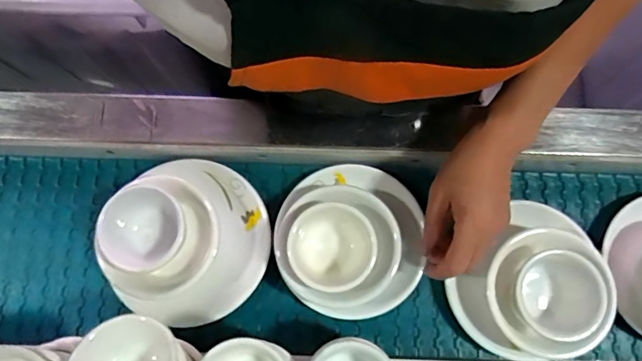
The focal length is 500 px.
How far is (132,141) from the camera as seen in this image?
0.485 m

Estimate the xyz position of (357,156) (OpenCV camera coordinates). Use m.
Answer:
(0.036, -0.024, 0.500)

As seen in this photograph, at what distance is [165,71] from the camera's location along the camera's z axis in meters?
1.152

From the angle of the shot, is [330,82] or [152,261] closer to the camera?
[330,82]

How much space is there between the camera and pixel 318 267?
48.4cm

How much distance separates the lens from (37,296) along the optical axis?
19.65 inches

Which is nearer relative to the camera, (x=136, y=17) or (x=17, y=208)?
(x=17, y=208)

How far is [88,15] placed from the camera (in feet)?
2.937

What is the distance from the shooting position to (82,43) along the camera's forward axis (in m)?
1.004

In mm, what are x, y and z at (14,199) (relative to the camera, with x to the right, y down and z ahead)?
(-319, 20, 519)

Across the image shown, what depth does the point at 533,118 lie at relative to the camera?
421 mm

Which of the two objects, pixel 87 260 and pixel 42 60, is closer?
pixel 87 260

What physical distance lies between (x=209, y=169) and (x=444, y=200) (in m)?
0.233

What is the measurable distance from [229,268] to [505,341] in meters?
0.275

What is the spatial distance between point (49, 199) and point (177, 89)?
759 mm

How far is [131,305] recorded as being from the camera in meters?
0.473

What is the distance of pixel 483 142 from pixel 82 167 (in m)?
0.403

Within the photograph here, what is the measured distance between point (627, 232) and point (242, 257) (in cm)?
38.2

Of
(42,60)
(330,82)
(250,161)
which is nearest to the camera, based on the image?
(330,82)

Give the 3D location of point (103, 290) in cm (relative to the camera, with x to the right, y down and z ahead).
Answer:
(-21.8, 11.0, 50.1)

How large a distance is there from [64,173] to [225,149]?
0.584 ft

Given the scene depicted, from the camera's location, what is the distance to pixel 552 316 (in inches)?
18.17

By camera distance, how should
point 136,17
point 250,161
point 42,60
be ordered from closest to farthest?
point 250,161, point 136,17, point 42,60
